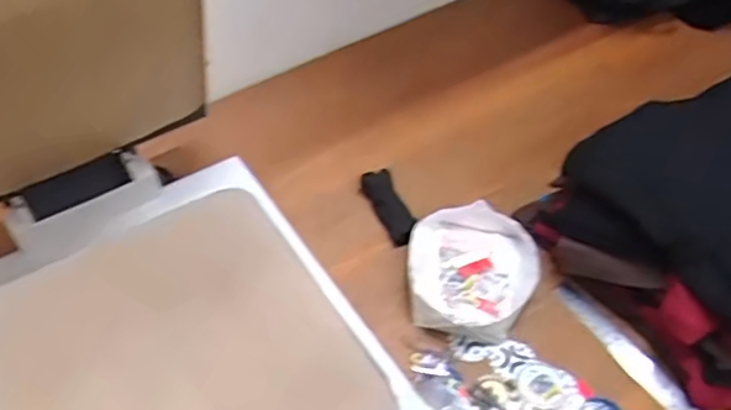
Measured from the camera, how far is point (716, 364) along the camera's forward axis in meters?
0.79

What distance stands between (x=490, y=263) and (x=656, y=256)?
0.21 m

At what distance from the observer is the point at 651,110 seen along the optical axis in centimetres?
102.9

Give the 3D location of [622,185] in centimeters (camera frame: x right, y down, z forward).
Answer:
(43.2, -3.2, 116.1)

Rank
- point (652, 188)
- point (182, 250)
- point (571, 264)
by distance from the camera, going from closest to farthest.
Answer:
1. point (182, 250)
2. point (571, 264)
3. point (652, 188)

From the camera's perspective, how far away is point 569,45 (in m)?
1.26

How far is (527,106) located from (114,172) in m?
0.72

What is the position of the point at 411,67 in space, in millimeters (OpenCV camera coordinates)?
(94, -280, 1405)

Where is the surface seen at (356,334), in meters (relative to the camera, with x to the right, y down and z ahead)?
(-0.011, 0.149, 0.797)

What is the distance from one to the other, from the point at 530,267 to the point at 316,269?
0.29 metres

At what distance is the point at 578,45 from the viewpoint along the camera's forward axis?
1.26 metres

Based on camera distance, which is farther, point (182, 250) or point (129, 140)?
point (129, 140)

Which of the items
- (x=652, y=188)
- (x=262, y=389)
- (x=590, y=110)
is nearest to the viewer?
(x=262, y=389)

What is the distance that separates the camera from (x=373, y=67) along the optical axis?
137.1 cm

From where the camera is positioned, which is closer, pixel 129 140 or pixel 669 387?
pixel 669 387

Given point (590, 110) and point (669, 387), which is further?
point (590, 110)

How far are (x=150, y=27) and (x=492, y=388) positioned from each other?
585mm

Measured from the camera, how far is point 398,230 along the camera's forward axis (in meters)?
0.98

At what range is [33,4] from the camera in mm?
699

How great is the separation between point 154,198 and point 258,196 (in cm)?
13.5

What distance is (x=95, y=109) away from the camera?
2.864ft

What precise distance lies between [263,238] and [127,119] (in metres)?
0.24

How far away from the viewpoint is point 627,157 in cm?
111.2
